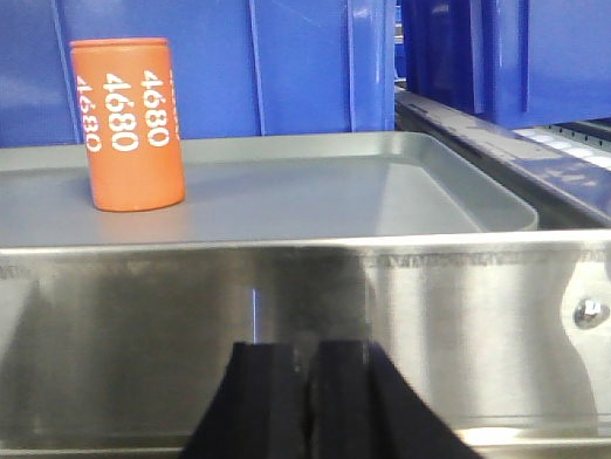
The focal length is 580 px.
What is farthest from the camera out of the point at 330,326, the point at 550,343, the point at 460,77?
the point at 460,77

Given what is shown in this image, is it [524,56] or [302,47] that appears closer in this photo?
[302,47]

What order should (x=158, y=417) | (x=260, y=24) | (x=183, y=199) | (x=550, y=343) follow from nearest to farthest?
(x=550, y=343) < (x=158, y=417) < (x=183, y=199) < (x=260, y=24)

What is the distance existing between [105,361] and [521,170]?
19.6 cm

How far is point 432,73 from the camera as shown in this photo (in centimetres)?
72.5

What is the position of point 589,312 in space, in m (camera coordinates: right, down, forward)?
(0.070, 0.020, 0.146)

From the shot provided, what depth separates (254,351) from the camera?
0.374 ft

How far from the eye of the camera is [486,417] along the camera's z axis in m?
0.151

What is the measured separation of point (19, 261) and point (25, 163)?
315mm

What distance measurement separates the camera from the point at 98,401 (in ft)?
0.523

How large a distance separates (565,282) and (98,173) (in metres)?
0.224

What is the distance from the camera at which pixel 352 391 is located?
0.097 meters

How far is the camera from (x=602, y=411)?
0.491 feet

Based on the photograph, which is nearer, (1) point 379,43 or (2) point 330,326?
(2) point 330,326

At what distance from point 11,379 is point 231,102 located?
1.021 feet

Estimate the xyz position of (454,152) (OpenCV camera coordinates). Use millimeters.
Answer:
(87, -45, 338)

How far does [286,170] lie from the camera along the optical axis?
0.383 metres

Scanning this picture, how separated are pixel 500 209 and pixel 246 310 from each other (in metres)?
0.131

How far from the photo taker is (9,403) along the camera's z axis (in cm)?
15.9

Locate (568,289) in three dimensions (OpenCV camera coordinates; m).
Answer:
(0.065, 0.015, 0.146)

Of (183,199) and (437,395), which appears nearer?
(437,395)

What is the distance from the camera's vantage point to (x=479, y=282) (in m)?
0.146

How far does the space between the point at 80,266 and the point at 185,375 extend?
0.145 ft
